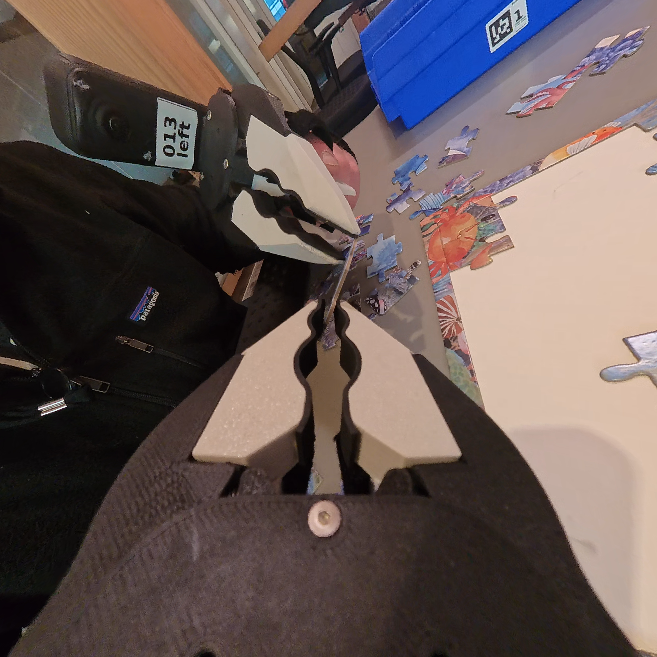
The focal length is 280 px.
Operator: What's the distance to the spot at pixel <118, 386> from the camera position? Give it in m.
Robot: Roughly 0.266 meters.
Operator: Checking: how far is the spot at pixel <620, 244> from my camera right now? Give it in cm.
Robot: That's 16.2 centimeters.
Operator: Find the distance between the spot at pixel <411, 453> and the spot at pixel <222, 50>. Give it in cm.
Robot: Close to 521.8 centimeters.
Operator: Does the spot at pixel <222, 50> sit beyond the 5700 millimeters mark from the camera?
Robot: No.
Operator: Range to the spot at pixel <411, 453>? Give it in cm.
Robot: Estimated at 6.4 centimeters.
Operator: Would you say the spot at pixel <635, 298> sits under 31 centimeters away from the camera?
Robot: Yes.
